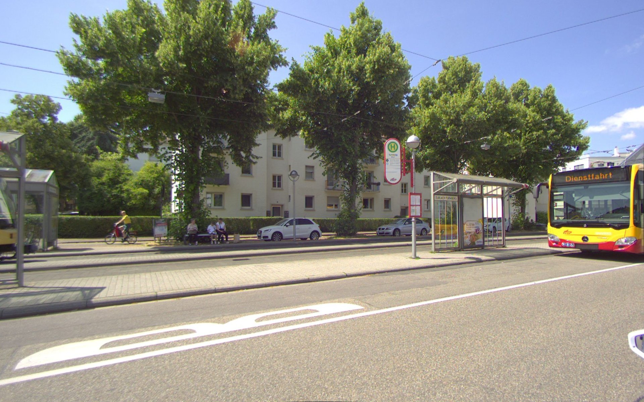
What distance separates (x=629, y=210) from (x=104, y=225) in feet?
86.4

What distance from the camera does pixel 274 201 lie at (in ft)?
105

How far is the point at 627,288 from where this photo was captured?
6.34 metres

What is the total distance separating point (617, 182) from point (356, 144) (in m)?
14.5

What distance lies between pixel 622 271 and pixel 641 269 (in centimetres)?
103

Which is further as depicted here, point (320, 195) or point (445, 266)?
point (320, 195)

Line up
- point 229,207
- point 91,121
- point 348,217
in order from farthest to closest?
1. point 229,207
2. point 348,217
3. point 91,121

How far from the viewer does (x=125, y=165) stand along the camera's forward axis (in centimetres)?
4059

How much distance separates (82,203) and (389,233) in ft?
111

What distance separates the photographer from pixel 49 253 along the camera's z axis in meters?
11.8

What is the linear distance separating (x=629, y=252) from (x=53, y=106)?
49981 millimetres

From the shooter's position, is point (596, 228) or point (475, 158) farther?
point (475, 158)

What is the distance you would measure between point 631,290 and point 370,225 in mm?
25856

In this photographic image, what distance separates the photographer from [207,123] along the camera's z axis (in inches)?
710

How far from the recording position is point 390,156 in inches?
408

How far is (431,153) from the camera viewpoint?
84.1ft

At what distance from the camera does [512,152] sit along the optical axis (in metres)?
27.9

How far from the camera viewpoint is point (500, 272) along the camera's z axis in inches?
313

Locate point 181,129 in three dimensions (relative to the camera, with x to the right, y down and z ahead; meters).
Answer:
(-7.07, -3.52, 16.29)

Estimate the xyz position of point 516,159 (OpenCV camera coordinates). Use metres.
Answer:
(19.34, -4.21, 33.25)

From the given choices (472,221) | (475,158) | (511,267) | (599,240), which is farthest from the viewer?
(475,158)

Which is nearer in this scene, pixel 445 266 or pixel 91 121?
pixel 445 266

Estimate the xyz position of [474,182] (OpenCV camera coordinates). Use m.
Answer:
(5.21, -0.70, 11.48)
